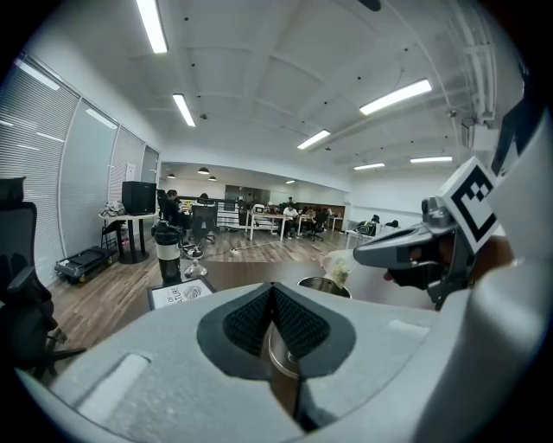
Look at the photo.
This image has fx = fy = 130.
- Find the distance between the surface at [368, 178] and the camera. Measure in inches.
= 201.1
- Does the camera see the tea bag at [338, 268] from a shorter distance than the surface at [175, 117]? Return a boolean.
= true
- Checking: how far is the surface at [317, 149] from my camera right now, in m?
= 4.410
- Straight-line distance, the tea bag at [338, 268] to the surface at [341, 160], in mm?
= 6253
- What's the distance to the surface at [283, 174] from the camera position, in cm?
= 475.6
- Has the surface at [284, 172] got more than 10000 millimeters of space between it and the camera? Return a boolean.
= false
